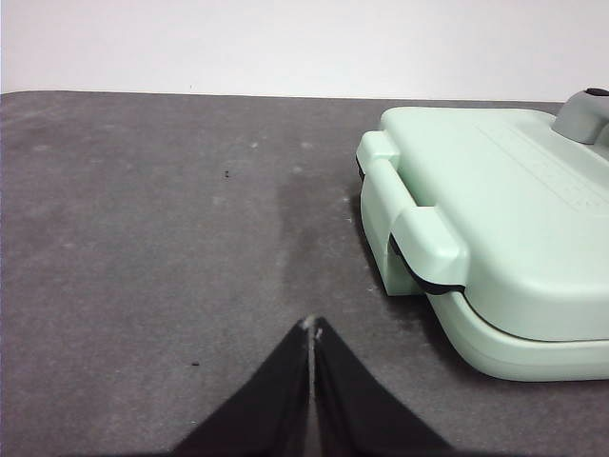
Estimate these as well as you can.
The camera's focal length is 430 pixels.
Let me know whether the spot at pixel (448, 54) is farther from the camera than 52 centimeters. (Y/N)
Answer: Y
Which is the more distant of the spot at pixel (548, 181) and the spot at pixel (192, 175)?
Answer: spot at pixel (192, 175)
What's the z-distance of the spot at pixel (493, 305) from the camera in centimeters? A rough figure will do.
Answer: 21
Which is further into the scene, the spot at pixel (322, 165) or the spot at pixel (422, 296)?
Answer: spot at pixel (322, 165)
How much distance separates the camera from the spot at pixel (121, 62) in centimeters? A rough figure will do.
Answer: 65
